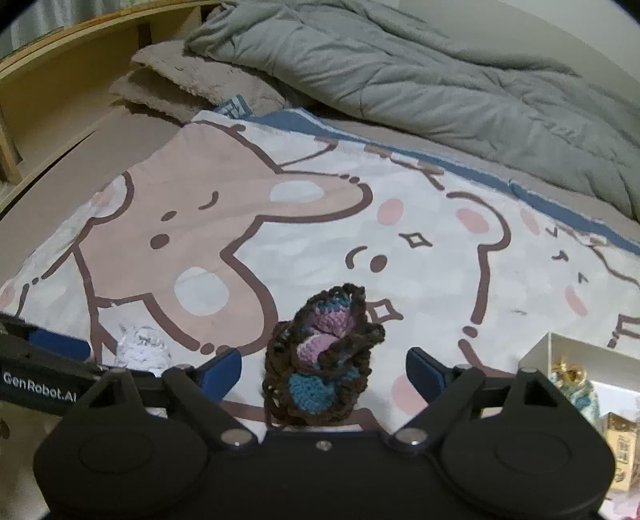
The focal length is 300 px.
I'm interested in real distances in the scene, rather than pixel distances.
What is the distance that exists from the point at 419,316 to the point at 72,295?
0.37m

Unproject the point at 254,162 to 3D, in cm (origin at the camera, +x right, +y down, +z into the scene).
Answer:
(-10.5, -16.7, 40.1)

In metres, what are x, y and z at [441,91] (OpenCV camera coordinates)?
(0.231, -0.376, 0.484)

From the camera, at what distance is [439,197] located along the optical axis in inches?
13.99

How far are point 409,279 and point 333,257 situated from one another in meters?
0.08

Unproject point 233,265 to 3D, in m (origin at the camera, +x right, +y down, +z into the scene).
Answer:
(-0.092, -0.012, 0.283)

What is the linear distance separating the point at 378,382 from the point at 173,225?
28.2 centimetres

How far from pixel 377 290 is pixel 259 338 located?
0.11 m

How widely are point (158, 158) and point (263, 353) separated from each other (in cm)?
35.5

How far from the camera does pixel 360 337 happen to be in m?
0.17

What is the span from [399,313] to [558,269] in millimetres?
242

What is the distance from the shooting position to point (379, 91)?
1.636ft

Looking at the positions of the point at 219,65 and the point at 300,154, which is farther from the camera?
the point at 219,65

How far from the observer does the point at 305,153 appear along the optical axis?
16.22 inches

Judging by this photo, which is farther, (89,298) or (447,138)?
(447,138)

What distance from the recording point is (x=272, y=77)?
0.54m

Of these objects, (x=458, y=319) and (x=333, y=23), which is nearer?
(x=458, y=319)

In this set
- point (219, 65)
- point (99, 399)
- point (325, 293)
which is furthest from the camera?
point (219, 65)

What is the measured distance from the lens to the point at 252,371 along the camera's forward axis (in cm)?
21.4

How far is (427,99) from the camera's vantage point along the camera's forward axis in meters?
0.49

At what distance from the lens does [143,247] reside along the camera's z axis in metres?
0.29

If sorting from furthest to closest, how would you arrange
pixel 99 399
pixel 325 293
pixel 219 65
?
pixel 219 65
pixel 325 293
pixel 99 399

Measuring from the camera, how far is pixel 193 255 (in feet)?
0.95
